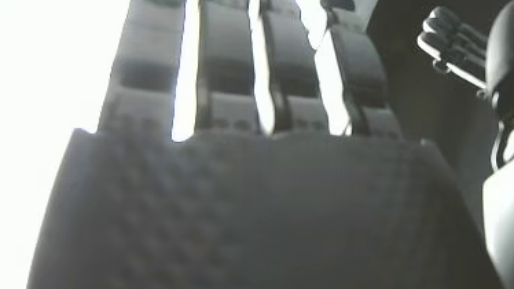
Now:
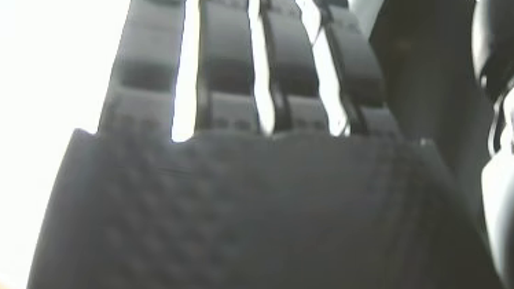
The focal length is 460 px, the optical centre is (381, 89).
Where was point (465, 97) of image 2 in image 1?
[463, 99]
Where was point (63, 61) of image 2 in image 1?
[54, 61]
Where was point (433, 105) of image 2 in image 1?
[427, 105]
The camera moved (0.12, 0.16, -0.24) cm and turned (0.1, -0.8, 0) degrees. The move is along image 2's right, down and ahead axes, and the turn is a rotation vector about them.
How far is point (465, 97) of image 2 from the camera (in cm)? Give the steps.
Same point in image 1: (463, 99)
Lens distortion: small
Corrected for the turn = (463, 99) rotated by (-0.1, 0.8, 0) degrees = (470, 100)
Disparity in x = 470 - 465 = 5 px, too small to triangulate
Depth ≈ 98.1 cm
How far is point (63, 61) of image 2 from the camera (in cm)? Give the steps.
Same point in image 1: (54, 61)
Lens distortion: too large to triangulate
Depth ≈ 52.4 cm
